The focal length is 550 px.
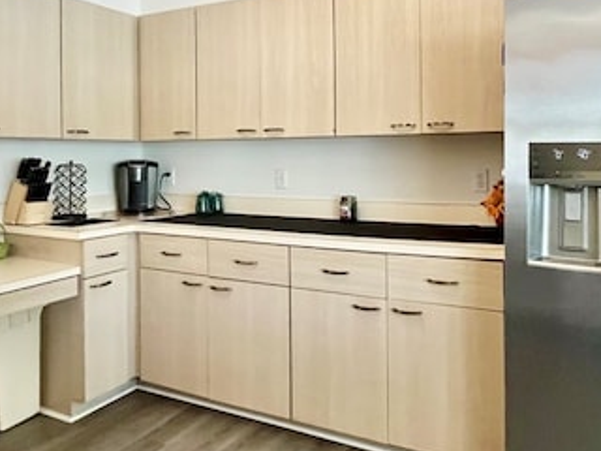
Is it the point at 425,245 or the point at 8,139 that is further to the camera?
the point at 8,139

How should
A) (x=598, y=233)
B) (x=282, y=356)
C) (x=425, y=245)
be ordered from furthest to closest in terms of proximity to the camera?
1. (x=282, y=356)
2. (x=425, y=245)
3. (x=598, y=233)

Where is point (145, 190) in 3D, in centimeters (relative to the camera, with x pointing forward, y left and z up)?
(352, 98, 23)

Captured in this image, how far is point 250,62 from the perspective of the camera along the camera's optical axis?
296cm

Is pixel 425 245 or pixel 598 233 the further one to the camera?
pixel 425 245

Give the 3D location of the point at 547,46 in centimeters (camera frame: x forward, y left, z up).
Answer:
(165, -77, 56)

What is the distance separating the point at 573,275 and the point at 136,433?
6.76ft

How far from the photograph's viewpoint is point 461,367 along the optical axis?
2180mm

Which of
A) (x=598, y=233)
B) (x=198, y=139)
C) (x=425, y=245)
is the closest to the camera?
(x=598, y=233)

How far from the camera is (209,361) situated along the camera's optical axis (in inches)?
111

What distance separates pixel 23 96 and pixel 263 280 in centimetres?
149

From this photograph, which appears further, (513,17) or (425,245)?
(425,245)

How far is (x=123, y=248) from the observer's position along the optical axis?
2.94 metres

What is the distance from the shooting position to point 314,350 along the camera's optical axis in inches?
99.0

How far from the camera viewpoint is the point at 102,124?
10.3 feet

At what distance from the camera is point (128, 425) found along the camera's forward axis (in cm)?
276

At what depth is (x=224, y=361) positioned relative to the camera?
2.78m

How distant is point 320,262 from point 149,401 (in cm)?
131

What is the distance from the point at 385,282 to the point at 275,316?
588 millimetres

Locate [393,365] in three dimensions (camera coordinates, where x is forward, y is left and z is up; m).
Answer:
(2.33, -0.39, -0.57)

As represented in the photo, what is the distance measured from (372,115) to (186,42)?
1277mm

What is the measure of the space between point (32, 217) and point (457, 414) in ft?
7.62

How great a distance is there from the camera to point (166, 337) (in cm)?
296
